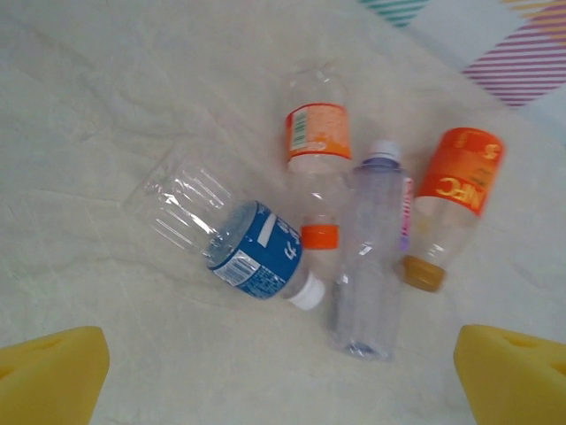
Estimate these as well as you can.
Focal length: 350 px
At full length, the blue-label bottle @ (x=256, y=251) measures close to 16.9 cm.
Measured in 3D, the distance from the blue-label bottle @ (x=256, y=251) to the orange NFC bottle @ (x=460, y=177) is 19.4 cm.
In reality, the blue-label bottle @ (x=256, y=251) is 5.8 cm wide.
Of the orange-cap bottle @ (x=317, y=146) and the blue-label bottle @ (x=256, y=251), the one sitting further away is the orange-cap bottle.
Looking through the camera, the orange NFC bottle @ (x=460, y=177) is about 30.0 cm away.
